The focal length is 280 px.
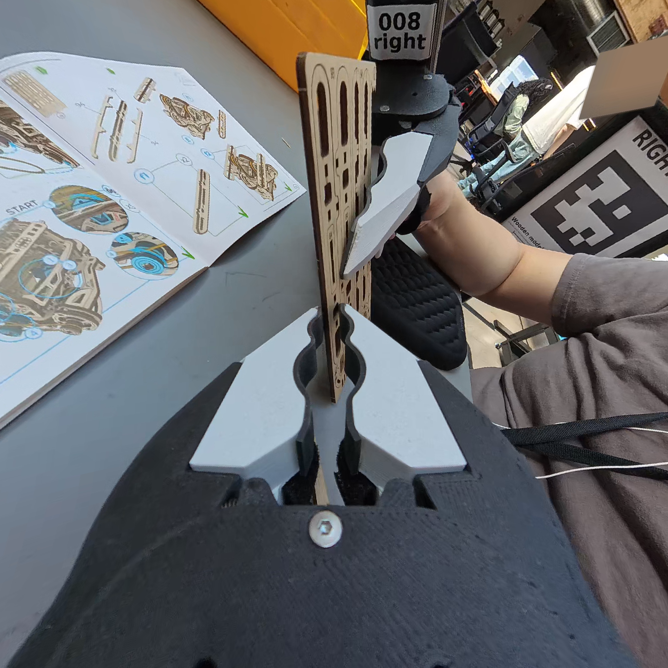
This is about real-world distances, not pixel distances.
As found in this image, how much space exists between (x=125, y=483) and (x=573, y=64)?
7.599 meters

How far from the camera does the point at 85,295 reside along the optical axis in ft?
0.413

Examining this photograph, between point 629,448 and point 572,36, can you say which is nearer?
point 629,448

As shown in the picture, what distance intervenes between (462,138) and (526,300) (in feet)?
18.701

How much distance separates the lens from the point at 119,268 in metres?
0.138

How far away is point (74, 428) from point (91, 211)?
0.344ft

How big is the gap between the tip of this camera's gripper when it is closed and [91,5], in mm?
298

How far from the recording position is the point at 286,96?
33.5cm

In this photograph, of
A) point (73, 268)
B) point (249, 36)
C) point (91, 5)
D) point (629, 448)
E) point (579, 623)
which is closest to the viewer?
point (579, 623)

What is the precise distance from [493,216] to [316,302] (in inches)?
25.22

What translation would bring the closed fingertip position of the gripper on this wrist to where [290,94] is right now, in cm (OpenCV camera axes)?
(-5.3, -28.0, 19.1)

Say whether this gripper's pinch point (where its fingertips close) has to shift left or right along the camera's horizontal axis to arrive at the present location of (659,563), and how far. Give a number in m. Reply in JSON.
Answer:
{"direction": "right", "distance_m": 0.244}

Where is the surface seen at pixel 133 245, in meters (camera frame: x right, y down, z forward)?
(-0.105, -0.046, 0.146)

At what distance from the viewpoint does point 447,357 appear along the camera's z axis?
0.272m

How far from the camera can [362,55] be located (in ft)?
1.046

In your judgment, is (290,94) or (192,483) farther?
(290,94)

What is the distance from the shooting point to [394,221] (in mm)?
148

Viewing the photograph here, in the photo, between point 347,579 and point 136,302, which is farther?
point 136,302

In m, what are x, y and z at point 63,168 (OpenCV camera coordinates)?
(-0.136, -0.084, 0.142)

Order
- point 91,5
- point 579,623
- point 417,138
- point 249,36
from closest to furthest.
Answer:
point 579,623 < point 417,138 < point 91,5 < point 249,36

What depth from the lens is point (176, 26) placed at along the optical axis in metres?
0.261

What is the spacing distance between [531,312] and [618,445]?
19.6 centimetres

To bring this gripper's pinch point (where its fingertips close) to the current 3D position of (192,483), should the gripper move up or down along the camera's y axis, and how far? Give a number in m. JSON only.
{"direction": "down", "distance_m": 0.047}

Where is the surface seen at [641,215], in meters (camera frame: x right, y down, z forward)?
(0.575, -0.221, 0.524)

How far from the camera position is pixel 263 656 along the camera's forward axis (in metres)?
0.038

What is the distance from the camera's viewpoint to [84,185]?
145mm

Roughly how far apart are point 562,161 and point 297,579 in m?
0.773
